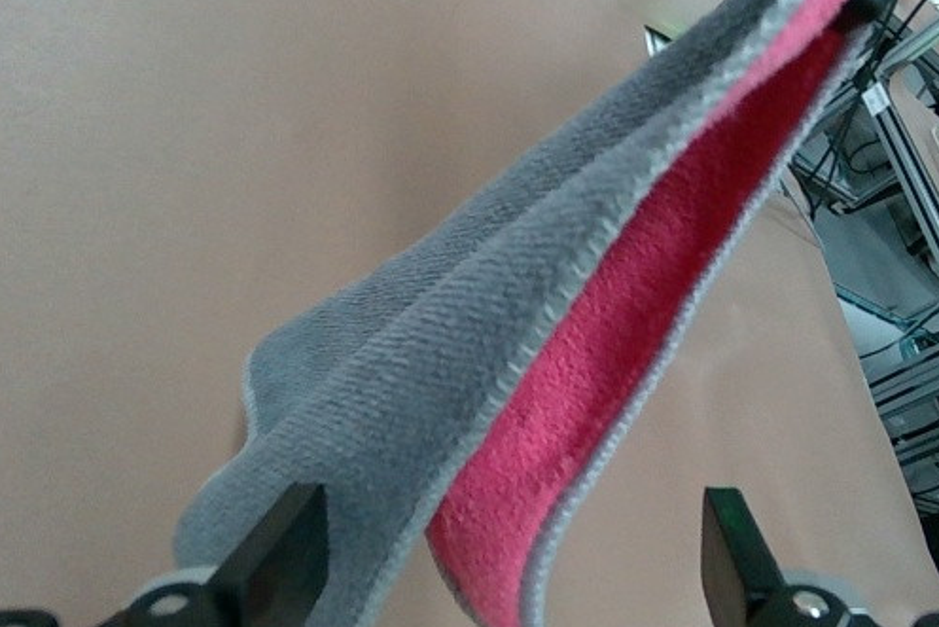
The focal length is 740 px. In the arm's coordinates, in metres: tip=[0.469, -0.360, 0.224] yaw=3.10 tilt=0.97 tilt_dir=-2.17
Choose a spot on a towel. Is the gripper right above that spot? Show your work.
Towel: pixel (462, 391)
Going straight down, the gripper lands at: (516, 507)
Gap right in the image ≈ -0.027 m
Gap up in the image ≈ 0.011 m
Image right, in the arm's axes = (cos(yaw), sin(yaw)) = (cos(3.10), sin(3.10)) = (-0.999, 0.042)
Image up, in the arm's axes = (-sin(yaw), cos(yaw)) = (-0.042, -0.999)
Move = gap right × image right + gap up × image up = -0.027 × (-0.999, 0.042) + 0.011 × (-0.042, -0.999) = (0.027, -0.012) m
New position = tip + move = (0.469, -0.360) + (0.027, -0.012) = (0.496, -0.372) m
Distance to move = √(0.027² + (-0.012)²) = 0.030 m
Lined up (within 0.02 m)? 0.030 ≥ 0.02, so no
